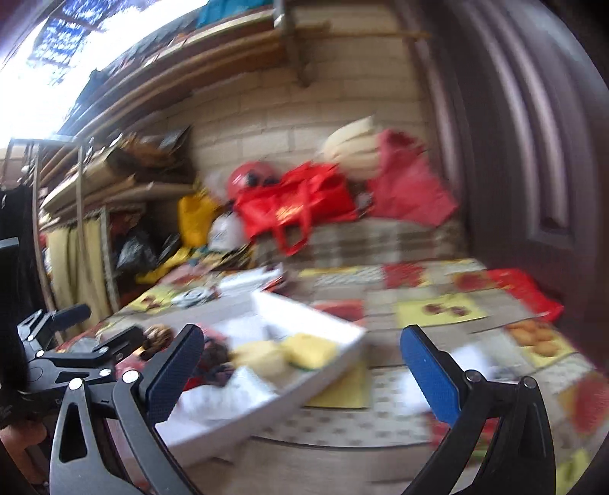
range to the surface at (382, 243): 27.9 inches.
range to the surface at (227, 165): 43.3 inches.
range to the surface at (462, 95): 20.8 inches.
